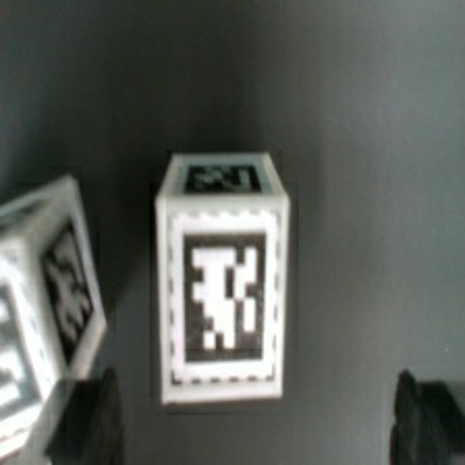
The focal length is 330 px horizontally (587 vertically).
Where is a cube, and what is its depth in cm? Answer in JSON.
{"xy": [223, 219], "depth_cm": 7.8}
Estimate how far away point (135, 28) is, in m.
0.10
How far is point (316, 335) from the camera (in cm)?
11.9
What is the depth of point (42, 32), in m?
0.10
